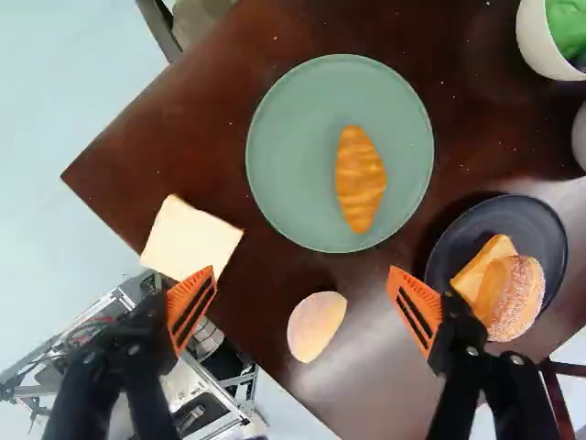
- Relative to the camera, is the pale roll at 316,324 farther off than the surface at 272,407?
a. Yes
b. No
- b.
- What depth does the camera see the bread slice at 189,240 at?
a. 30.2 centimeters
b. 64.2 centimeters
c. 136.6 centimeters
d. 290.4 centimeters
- a.
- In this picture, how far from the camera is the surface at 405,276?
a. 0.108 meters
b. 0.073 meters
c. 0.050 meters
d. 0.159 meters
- d.
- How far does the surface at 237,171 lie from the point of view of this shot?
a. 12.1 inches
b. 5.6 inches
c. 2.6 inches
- a.
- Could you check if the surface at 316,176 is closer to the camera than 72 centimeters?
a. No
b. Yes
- b.
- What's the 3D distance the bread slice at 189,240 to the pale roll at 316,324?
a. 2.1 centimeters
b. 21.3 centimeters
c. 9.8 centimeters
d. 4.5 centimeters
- b.
